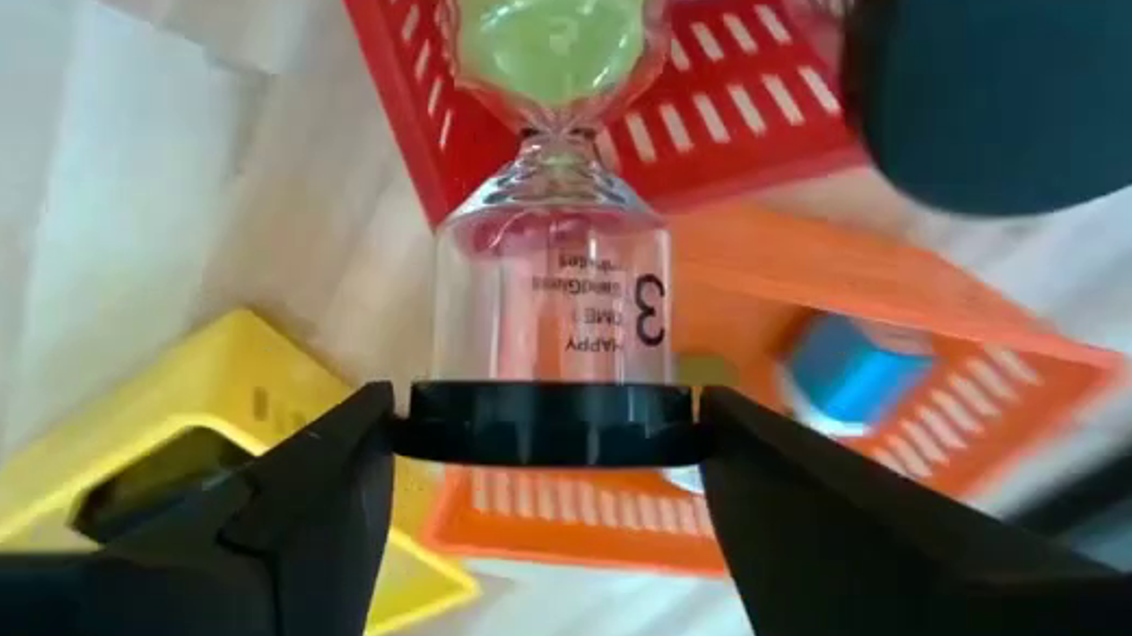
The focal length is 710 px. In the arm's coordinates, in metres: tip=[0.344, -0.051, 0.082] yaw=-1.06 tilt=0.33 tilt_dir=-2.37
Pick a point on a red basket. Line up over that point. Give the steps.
Red basket: pixel (733, 129)
Where the gripper would land: (490, 137)
Gap right in the image ~ 0.041 m
Gap up in the image ~ 0.024 m
Image right, in the arm's axes = (cos(yaw), sin(yaw)) = (cos(-1.06), sin(-1.06)) = (0.489, -0.872)
Image up, in the arm's axes = (-sin(yaw), cos(yaw)) = (0.872, 0.489)
Move = gap right * image right + gap up * image up = 0.041 * (0.489, -0.872) + 0.024 * (0.872, 0.489) = (0.041, -0.024) m
Target = tip + move = (0.344, -0.051) + (0.041, -0.024) = (0.385, -0.075) m
Distance to move = sqrt(0.041**2 + (-0.024)**2) = 0.048 m
Lined up to begin with (within 0.02 m)? 0.048 >= 0.02, so no
